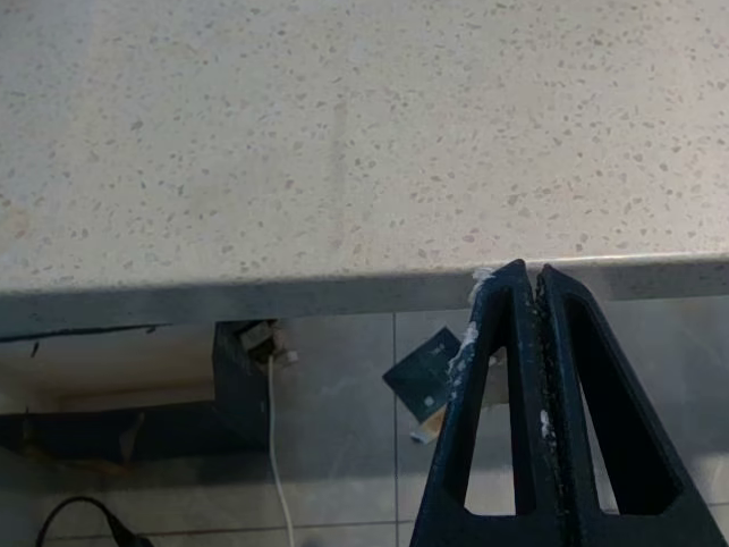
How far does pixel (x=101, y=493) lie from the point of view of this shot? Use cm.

~121.3 cm

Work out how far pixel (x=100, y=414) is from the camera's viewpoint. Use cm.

~100.9 cm

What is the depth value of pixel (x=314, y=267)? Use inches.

~11.3 in

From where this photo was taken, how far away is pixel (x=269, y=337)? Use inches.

~48.3 in

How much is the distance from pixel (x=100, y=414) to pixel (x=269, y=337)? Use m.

~0.302 m

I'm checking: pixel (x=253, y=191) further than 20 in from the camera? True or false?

false

